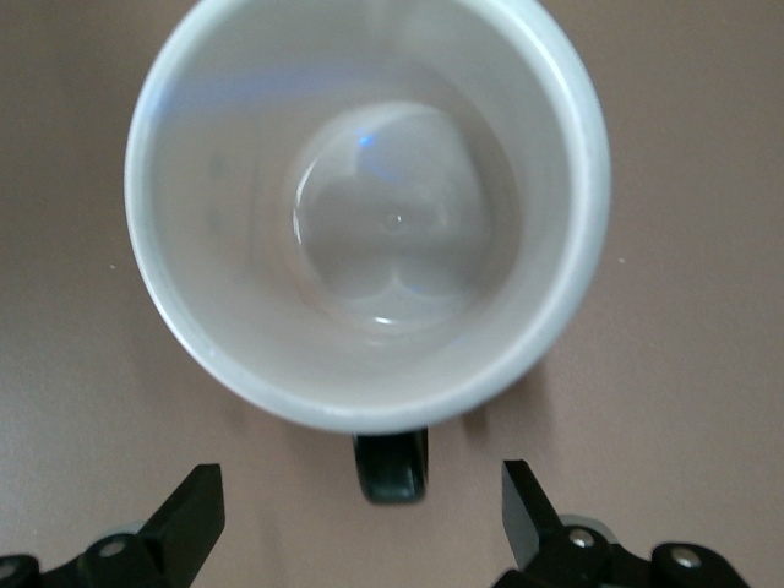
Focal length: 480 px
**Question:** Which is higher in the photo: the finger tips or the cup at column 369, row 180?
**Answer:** the cup at column 369, row 180

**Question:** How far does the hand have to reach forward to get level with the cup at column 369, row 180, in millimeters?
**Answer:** 22 millimeters

